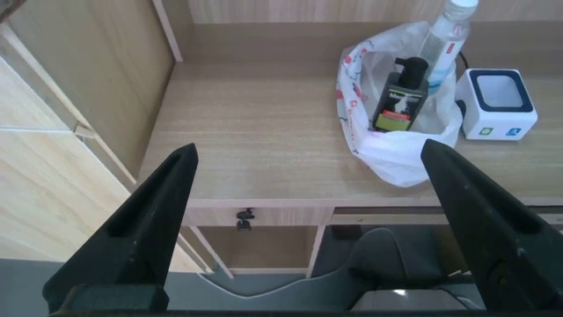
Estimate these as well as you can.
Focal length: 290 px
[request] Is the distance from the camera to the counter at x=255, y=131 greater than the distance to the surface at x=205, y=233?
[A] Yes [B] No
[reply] [B] No
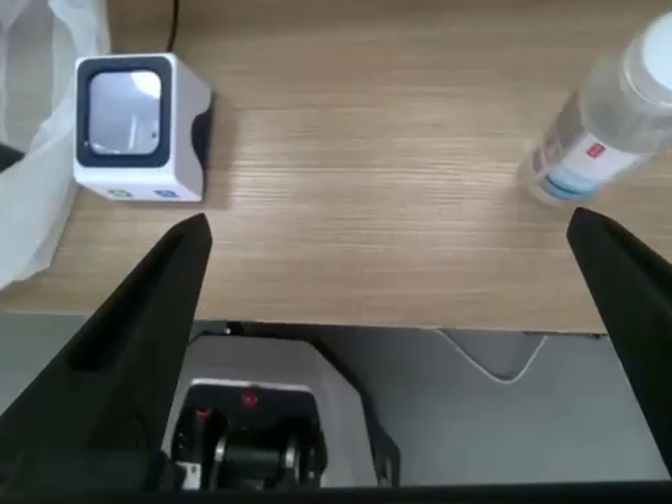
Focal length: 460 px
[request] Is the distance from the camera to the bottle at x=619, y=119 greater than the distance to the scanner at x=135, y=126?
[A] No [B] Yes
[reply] [A] No
